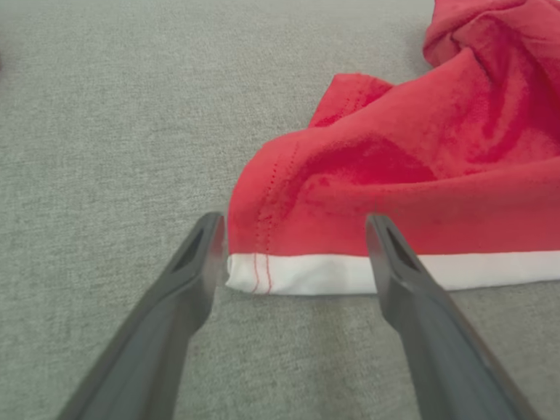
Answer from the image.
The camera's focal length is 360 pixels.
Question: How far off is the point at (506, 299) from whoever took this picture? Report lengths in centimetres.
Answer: about 14.3 cm

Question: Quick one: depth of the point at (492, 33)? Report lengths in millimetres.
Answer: about 187 mm

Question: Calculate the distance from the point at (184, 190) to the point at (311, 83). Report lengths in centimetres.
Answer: about 11.4 cm

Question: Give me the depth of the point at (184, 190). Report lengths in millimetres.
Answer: about 155 mm

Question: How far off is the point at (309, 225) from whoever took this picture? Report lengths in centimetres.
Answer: about 13.4 cm

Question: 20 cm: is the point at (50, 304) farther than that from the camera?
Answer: no

